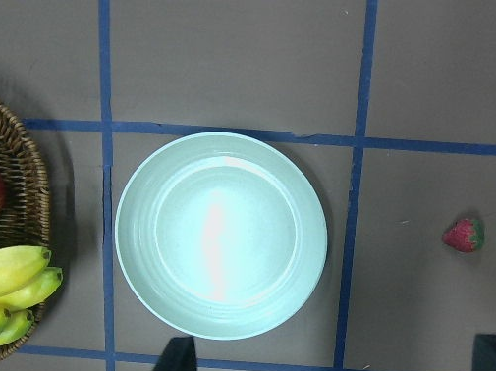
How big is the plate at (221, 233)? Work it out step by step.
True size ~ 19.9 cm
Edges: (115, 236), (326, 236)
Size in pixels = 326 - 115 = 211 px
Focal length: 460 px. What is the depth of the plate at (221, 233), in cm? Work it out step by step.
Distance = focal length * true size / size in pixels = 460 * 19.9 / 211 = 43.4 cm
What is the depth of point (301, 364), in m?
0.480
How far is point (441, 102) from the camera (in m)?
0.423
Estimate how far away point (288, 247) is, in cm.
44.5
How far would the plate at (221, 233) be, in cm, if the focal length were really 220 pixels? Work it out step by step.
Distance = focal length * true size / size in pixels = 220 * 19.9 / 211 = 20.7 cm
